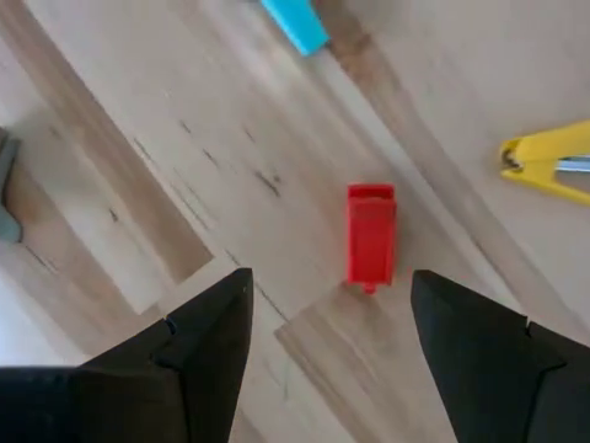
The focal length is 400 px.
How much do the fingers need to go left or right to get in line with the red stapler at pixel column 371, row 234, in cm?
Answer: 1.5 right
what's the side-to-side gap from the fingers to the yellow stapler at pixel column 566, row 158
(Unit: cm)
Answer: 8.2 right
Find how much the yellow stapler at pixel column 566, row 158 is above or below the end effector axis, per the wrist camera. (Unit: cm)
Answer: 3.0 up
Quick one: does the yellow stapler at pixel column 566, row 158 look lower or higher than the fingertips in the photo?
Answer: higher
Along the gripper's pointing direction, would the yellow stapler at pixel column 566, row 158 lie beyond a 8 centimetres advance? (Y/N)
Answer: N
